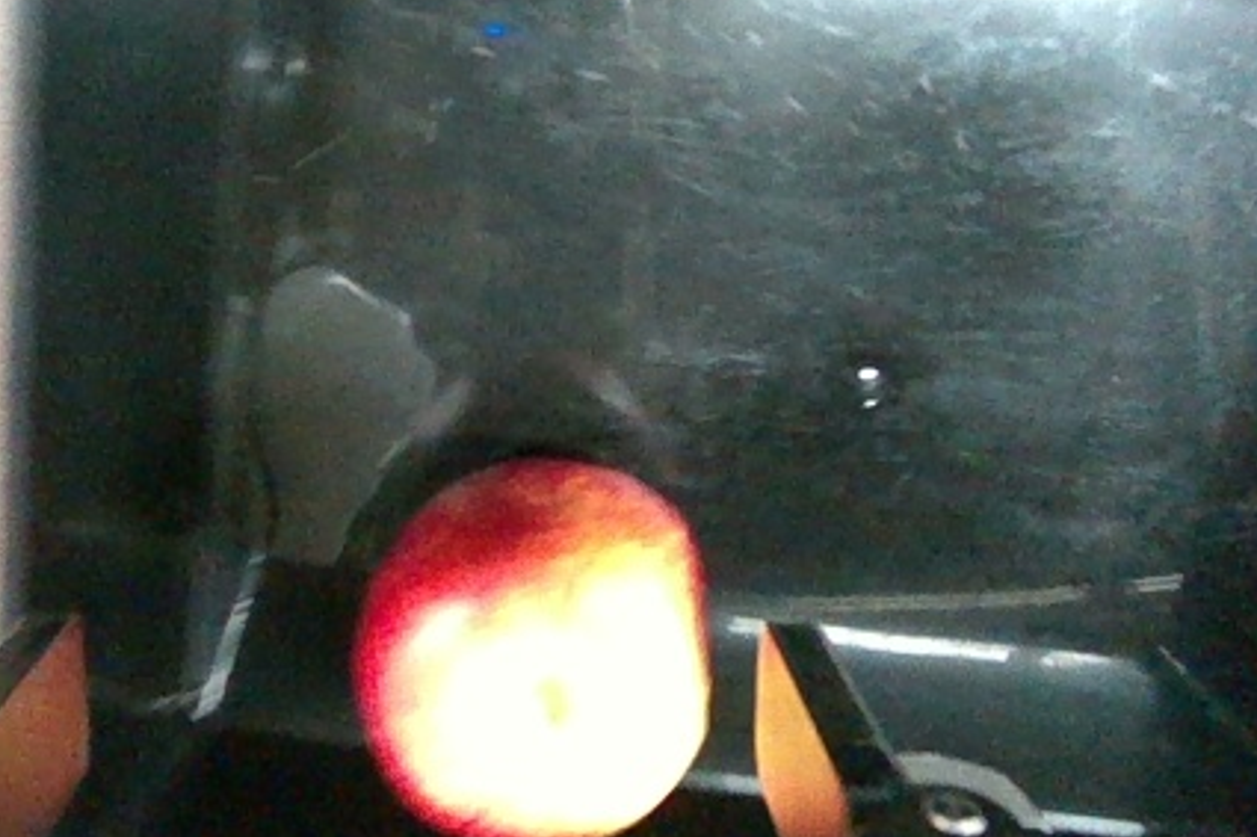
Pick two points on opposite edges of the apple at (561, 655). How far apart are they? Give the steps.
True size ~ 6.7 cm
Edge pixels: (353, 655), (705, 655)
Size in pixels = 705 - 353 = 352 px
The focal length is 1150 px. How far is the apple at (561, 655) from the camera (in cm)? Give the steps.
Distance = focal length * true size / size in pixels = 1150 * 6.7 / 352 = 21.9 cm
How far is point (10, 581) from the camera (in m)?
0.18
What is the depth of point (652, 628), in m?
0.21
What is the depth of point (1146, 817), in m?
0.29
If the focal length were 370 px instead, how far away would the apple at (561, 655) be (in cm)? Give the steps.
Distance = focal length * true size / size in pixels = 370 * 6.7 / 352 = 7.0 cm
